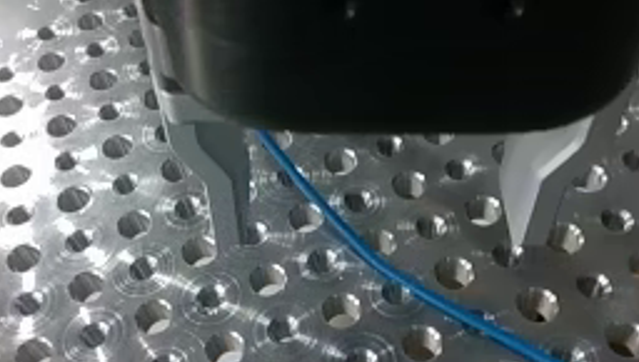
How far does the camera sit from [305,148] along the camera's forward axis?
20.8 centimetres

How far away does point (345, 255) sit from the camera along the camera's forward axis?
18.7 centimetres

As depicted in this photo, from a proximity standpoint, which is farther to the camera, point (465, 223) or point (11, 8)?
point (11, 8)

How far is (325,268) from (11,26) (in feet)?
0.47

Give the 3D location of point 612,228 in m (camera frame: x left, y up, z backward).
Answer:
(-0.072, -0.012, -0.185)

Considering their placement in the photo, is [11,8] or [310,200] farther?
[11,8]

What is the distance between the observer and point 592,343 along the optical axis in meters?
0.17

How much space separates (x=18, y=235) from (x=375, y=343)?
98 mm

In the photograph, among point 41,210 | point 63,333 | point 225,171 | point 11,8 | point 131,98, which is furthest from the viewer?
point 11,8

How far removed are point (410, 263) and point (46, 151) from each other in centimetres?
10.9

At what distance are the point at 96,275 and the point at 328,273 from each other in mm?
59

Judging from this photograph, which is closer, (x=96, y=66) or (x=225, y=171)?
(x=225, y=171)

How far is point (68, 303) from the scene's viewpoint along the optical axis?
0.19 meters

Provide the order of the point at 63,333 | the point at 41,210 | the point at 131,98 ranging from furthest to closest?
1. the point at 131,98
2. the point at 41,210
3. the point at 63,333

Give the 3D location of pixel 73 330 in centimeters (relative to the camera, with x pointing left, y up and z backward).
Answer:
(5.9, -3.6, -18.1)

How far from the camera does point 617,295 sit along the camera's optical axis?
17.3cm

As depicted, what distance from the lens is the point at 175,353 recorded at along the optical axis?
0.575ft

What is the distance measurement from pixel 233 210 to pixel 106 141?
0.07 m

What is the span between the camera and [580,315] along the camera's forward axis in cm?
17.1

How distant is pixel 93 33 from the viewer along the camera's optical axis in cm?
24.6

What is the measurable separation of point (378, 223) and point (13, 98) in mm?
120

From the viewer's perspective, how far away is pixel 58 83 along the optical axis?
0.23m

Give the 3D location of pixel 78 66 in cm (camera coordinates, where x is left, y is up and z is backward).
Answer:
(7.5, 3.6, -23.7)
